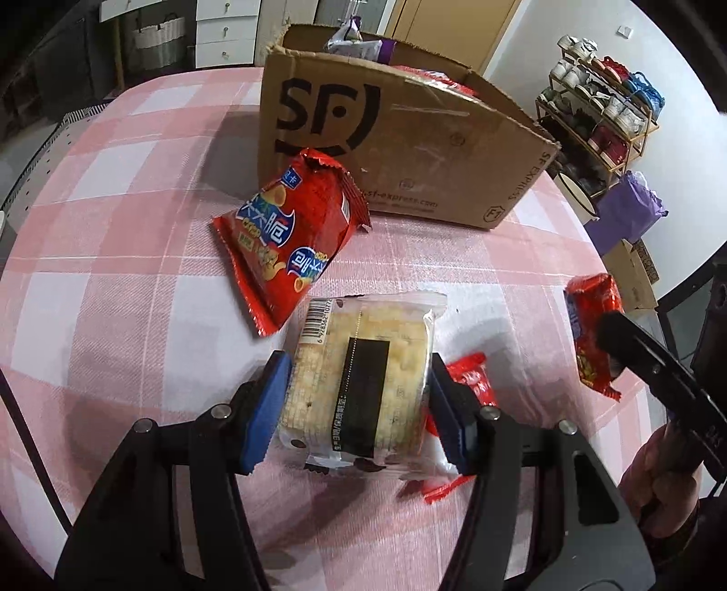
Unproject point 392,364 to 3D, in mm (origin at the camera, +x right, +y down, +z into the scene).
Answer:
(11, 28, 103)

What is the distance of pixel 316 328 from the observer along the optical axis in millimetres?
117

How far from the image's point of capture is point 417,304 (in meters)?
0.123

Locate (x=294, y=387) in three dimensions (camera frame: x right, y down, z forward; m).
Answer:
(-0.026, 0.036, 0.100)

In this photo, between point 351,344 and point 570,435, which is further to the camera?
point 351,344

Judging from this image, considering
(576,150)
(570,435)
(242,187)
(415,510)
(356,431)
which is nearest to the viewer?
(570,435)

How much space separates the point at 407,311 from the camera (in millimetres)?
119

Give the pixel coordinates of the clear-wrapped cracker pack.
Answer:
(360, 386)

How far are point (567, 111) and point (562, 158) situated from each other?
494 mm

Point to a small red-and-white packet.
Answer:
(471,386)

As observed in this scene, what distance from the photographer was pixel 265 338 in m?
0.153

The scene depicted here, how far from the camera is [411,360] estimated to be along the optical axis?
0.104 metres

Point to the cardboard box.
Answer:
(399,149)

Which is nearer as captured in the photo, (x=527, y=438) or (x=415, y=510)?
(x=527, y=438)

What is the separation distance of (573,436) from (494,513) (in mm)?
37

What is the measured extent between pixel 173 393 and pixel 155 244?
11.0cm

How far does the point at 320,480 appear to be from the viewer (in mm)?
124

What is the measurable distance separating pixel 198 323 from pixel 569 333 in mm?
327

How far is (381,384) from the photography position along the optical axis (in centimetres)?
9.8

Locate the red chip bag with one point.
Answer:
(290, 241)

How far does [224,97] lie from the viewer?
290 millimetres
